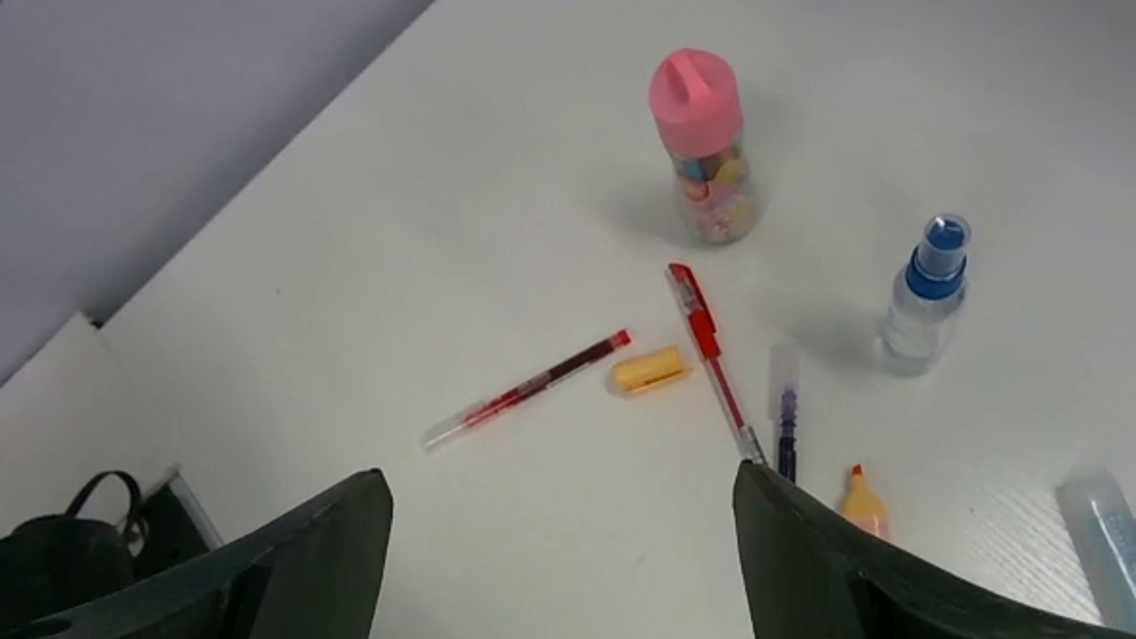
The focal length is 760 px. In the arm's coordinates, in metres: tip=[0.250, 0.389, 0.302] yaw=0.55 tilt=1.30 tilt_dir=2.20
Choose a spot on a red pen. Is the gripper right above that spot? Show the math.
Red pen: pixel (684, 281)
Spot straight below the gripper: (724, 625)
Error right in the picture ~ -0.006 m
Error up in the picture ~ 0.195 m
Picture right, in the arm's axes = (cos(yaw), sin(yaw)) = (cos(0.55), sin(0.55)) = (0.853, 0.523)
Picture up, in the arm's axes = (-sin(yaw), cos(yaw)) = (-0.523, 0.853)
Move = error right * picture right + error up * picture up = -0.006 * (0.853, 0.523) + 0.195 * (-0.523, 0.853) = (-0.107, 0.163) m
Goal = tip + move = (0.250, 0.389) + (-0.107, 0.163) = (0.143, 0.552) m
Distance to move = sqrt((-0.107)**2 + 0.163**2) = 0.195 m
Lined up (within 0.02 m)? 0.195 >= 0.02, so no
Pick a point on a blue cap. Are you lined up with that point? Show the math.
Blue cap: pixel (936, 264)
Spot straight below the gripper: (724, 625)
Error right in the picture ~ 0.109 m
Error up in the picture ~ 0.122 m
Picture right, in the arm's axes = (cos(yaw), sin(yaw)) = (cos(0.55), sin(0.55)) = (0.853, 0.523)
Picture up, in the arm's axes = (-sin(yaw), cos(yaw)) = (-0.523, 0.853)
Move = error right * picture right + error up * picture up = 0.109 * (0.853, 0.523) + 0.122 * (-0.523, 0.853) = (0.029, 0.161) m
Goal = tip + move = (0.250, 0.389) + (0.029, 0.161) = (0.279, 0.550) m
Distance to move = sqrt(0.029**2 + 0.161**2) = 0.164 m
Lined up (within 0.02 m)? 0.164 >= 0.02, so no
